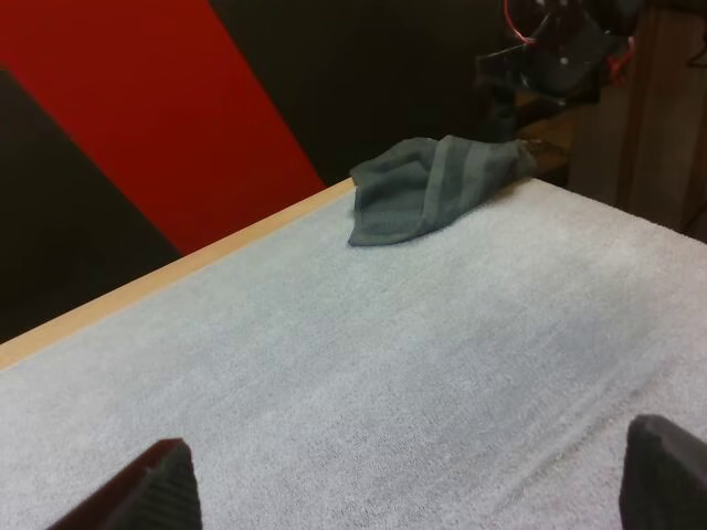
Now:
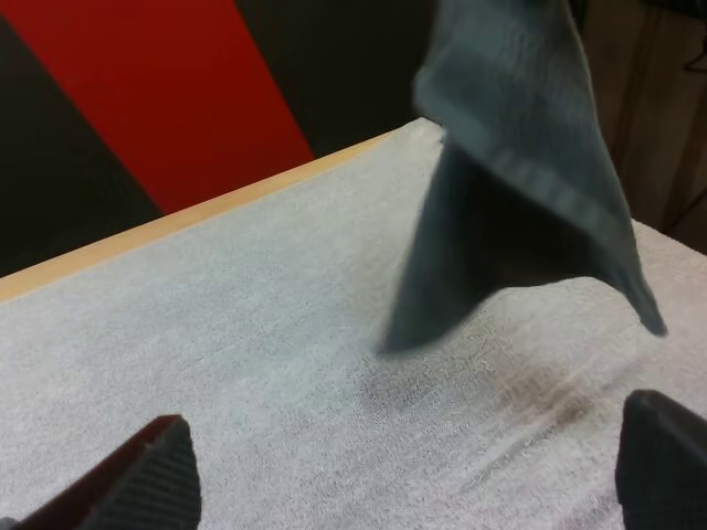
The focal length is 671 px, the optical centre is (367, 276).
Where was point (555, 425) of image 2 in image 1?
[585, 436]
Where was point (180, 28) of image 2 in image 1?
[185, 72]
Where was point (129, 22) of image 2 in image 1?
[135, 72]
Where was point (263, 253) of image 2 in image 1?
[280, 286]
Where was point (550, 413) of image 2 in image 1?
[580, 424]
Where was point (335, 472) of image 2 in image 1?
[366, 500]
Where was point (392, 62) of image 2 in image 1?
[395, 86]
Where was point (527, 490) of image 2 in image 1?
[562, 505]
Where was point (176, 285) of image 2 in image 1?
[196, 324]
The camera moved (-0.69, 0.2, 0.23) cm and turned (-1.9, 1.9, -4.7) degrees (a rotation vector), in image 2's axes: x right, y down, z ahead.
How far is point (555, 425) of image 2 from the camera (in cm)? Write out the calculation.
Match in image 1: (585, 436)
Lens distortion: small
Corrected for the turn = (585, 436) rotated by (1.9, -1.9, 4.7) degrees = (546, 427)
Shift in x = 546 - 555 = -9 px, too small to triangulate
Depth ~ 55.2 cm
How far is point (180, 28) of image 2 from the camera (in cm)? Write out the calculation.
Match in image 1: (185, 72)
Lens distortion: small
Corrected for the turn = (185, 72) rotated by (1.9, -1.9, 4.7) degrees = (177, 30)
Shift in x = 177 - 180 = -3 px, too small to triangulate
Depth ~ 106.5 cm
